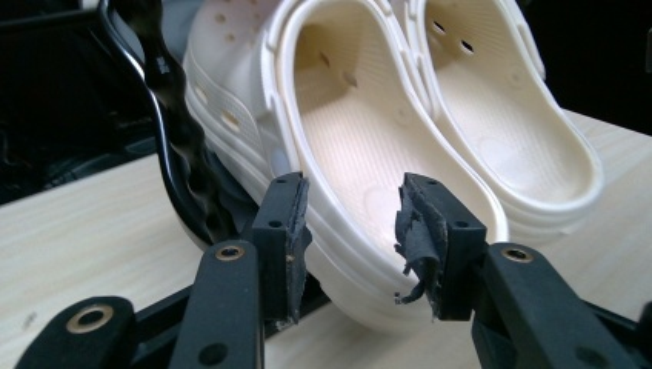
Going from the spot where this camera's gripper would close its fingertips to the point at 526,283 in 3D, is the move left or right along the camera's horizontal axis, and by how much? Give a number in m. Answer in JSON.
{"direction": "right", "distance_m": 0.032}

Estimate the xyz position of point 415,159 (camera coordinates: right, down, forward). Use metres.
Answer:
(0.049, -0.014, 0.183)

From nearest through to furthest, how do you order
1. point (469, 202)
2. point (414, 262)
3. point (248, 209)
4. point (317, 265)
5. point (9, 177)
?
point (414, 262) → point (317, 265) → point (469, 202) → point (248, 209) → point (9, 177)

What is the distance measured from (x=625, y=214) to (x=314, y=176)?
0.362 metres

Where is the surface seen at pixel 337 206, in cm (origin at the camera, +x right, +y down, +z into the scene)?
(0.5, 0.9, 13.8)

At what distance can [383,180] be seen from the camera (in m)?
0.184

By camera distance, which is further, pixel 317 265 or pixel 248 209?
pixel 248 209

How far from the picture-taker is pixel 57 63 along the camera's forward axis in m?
1.343

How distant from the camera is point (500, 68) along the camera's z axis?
227 mm

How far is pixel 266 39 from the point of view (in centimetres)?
14.4

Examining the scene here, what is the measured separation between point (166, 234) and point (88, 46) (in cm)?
152.2

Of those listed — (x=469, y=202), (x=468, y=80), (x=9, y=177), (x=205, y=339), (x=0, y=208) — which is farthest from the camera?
(x=9, y=177)

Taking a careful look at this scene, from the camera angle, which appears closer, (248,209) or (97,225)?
(248,209)

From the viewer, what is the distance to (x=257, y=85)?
147mm

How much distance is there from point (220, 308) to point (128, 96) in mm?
1893

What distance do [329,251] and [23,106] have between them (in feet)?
6.471

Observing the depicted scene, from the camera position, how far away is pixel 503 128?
219mm

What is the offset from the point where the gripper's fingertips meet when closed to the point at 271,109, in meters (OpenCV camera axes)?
(-0.028, -0.028, 0.036)

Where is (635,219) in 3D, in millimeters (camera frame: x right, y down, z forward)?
(305, 34, 327)

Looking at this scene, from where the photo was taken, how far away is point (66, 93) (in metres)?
1.433

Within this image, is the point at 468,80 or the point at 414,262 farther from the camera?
the point at 468,80

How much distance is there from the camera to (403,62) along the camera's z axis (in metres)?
0.178

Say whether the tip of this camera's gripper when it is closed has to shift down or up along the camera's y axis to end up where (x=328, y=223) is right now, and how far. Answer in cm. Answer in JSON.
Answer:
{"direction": "down", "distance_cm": 2.1}

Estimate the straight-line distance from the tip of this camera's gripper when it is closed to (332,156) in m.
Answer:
0.089

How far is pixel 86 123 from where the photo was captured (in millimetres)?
1534

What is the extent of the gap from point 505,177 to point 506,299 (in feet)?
0.512

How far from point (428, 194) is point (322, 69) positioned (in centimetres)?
15.7
